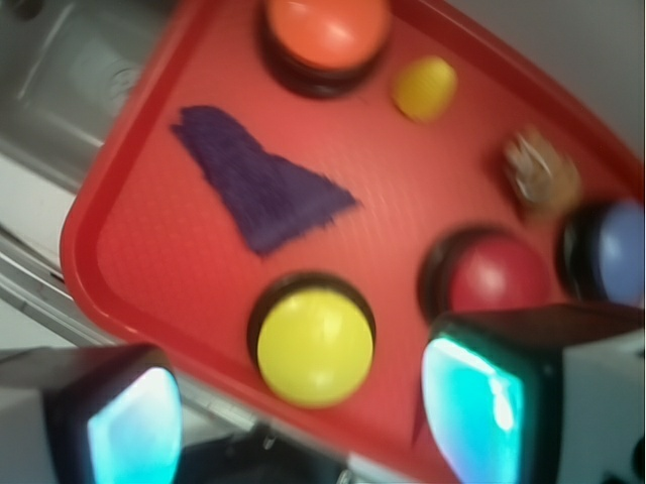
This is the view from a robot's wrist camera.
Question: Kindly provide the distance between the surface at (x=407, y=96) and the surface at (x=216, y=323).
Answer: 21.8 centimetres

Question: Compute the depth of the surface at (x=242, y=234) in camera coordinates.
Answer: 24.3 centimetres

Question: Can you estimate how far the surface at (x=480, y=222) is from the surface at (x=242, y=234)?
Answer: 18.6 centimetres

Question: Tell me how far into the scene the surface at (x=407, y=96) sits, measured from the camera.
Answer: 24.1 centimetres

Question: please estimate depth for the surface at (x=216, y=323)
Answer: 24.2 centimetres

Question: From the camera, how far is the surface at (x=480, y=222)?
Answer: 26.0 centimetres

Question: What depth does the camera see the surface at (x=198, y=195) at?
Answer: 24.0 centimetres

